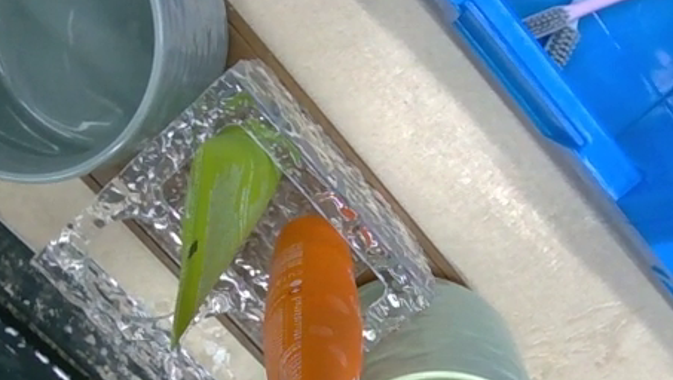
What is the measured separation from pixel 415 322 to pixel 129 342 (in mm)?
104

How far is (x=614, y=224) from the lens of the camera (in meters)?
0.33

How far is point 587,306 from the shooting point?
13.13 inches

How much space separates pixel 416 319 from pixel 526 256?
10.9 cm

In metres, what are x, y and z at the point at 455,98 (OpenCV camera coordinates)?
(0.056, -0.042, 0.311)

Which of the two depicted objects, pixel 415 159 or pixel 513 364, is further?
pixel 415 159

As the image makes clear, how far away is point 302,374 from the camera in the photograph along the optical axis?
13.7cm

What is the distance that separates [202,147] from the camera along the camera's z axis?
14.4cm

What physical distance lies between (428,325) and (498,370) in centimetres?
3.0

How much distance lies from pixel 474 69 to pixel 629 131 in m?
0.08

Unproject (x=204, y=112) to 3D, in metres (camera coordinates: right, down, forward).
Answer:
(-0.041, -0.024, 0.202)

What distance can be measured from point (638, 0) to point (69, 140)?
25.2 cm

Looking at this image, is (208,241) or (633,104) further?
(633,104)

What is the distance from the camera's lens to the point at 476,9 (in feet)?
0.82

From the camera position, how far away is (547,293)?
13.06 inches

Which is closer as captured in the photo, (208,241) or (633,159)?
(208,241)

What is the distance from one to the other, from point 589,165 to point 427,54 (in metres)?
0.09

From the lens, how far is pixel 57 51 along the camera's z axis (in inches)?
10.51

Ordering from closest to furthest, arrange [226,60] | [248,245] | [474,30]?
[248,245] → [474,30] → [226,60]

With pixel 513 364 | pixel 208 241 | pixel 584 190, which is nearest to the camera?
pixel 208 241

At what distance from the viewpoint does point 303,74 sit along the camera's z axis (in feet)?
1.01

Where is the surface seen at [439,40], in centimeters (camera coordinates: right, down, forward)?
(4.7, -6.8, 30.5)

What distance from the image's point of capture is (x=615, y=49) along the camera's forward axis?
0.30m
